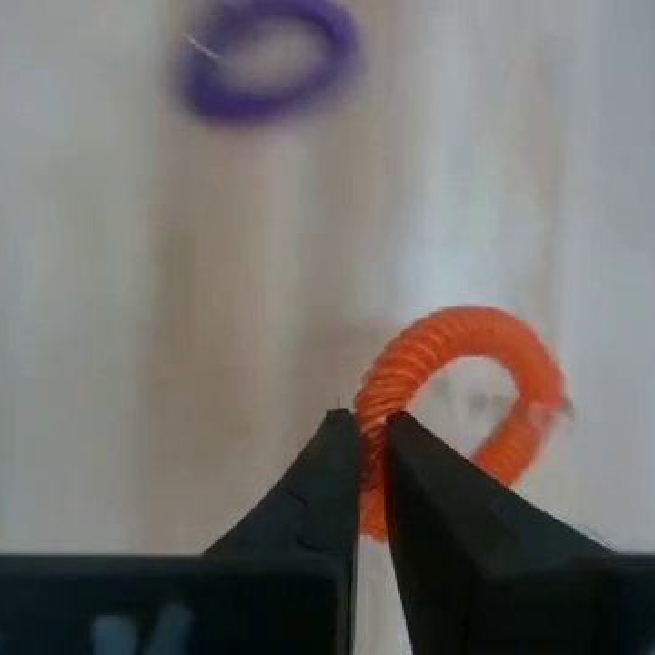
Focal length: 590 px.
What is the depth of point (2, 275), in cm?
18.0
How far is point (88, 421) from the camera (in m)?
0.181
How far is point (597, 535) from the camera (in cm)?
19.0
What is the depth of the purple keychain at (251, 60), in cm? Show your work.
Real size ≈ 5.4 cm
Endpoints: (184, 60), (355, 60)
Apparent size = 355 - 184 = 171 px
Depth = focal length * real size / apparent size = 590 * 5.4 / 171 = 18.6 cm
